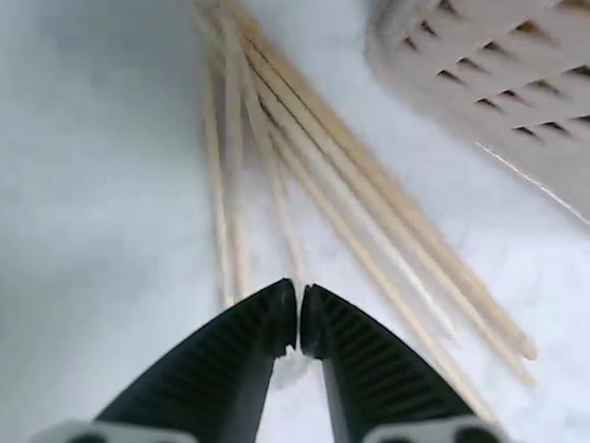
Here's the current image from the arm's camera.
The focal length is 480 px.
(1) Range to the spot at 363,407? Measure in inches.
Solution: Around 3.5 in
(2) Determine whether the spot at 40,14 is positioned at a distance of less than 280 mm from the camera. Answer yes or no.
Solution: Yes
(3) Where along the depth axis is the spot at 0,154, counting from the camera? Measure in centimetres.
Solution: Around 17.9 cm
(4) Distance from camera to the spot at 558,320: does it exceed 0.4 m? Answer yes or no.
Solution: No
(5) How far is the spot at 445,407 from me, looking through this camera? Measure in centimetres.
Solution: Around 8.7 cm
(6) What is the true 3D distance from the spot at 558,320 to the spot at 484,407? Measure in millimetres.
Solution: Around 48 mm
